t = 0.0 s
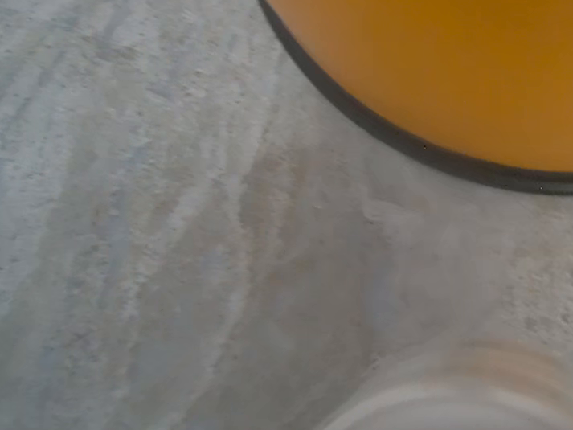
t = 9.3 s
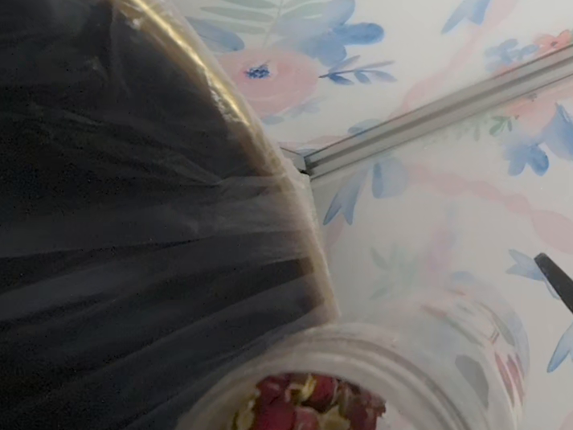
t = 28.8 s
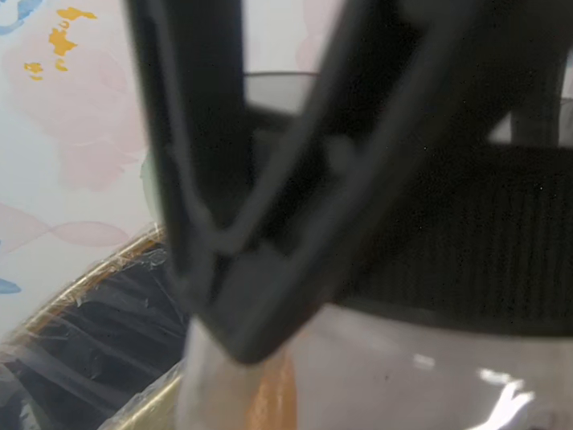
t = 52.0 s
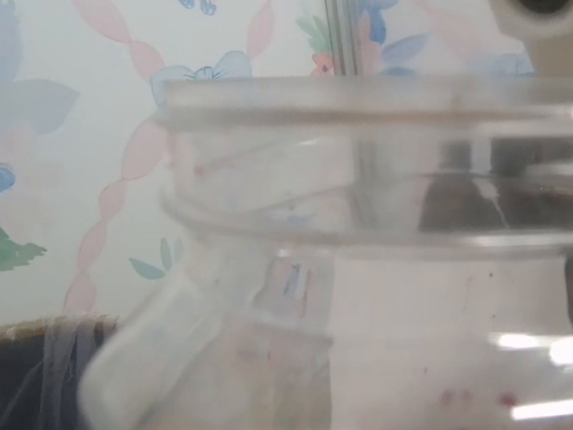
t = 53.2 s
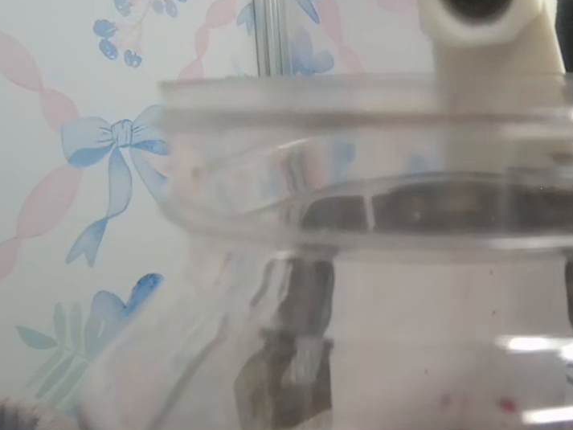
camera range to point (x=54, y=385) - 70.7 centimeters
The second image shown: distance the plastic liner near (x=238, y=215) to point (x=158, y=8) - 7.2 centimeters
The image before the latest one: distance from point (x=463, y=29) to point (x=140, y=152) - 44.2 centimeters
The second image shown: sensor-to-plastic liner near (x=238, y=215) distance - 21.7 centimeters
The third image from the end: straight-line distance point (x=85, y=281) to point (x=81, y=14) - 25.7 centimeters
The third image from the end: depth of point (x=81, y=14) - 57.4 centimeters
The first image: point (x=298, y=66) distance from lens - 18.5 centimeters
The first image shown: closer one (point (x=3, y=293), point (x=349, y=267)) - point (x=349, y=267)
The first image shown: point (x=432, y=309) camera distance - 16.1 centimeters
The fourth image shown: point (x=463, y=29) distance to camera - 72.9 centimeters
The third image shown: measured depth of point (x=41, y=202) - 59.9 centimeters
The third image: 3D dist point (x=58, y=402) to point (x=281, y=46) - 37.9 centimeters
